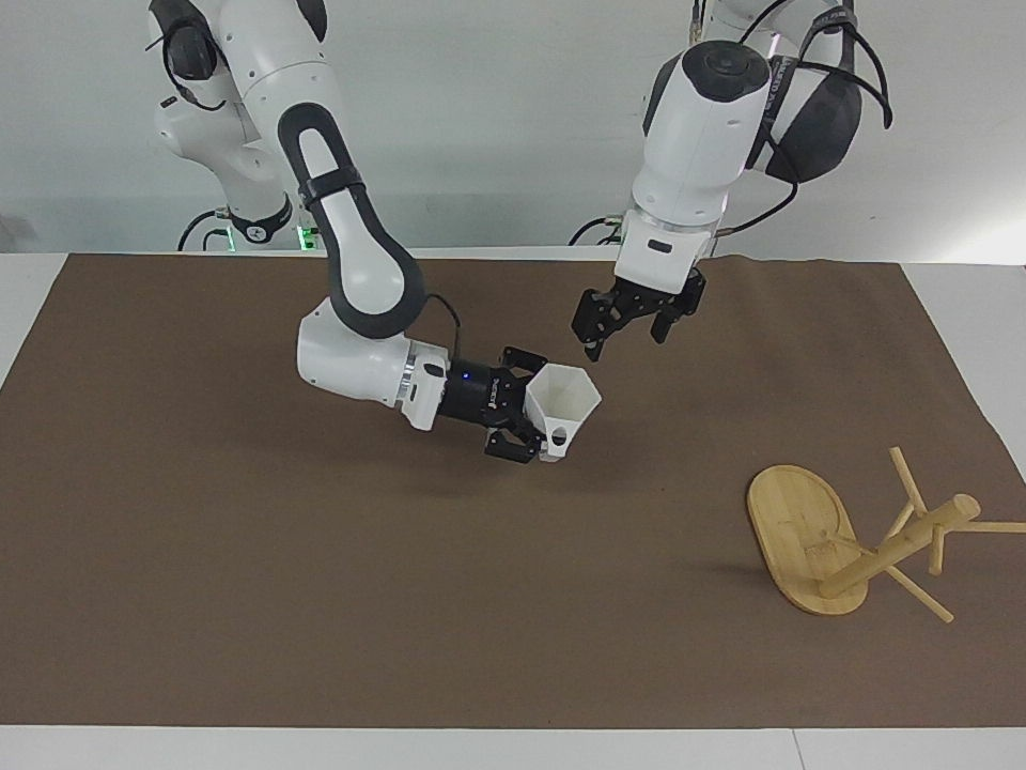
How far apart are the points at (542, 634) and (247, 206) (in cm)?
91.5
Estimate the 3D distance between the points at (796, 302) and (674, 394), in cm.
32.9
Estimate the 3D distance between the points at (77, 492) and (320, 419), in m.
0.356
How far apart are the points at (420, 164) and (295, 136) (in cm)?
117.9
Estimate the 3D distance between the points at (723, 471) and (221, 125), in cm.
96.9
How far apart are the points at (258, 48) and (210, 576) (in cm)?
65.3
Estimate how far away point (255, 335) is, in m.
1.126
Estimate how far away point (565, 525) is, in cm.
93.3
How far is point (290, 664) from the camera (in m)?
0.821
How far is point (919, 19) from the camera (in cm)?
153.4
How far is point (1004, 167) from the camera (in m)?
1.877
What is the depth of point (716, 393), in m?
1.069
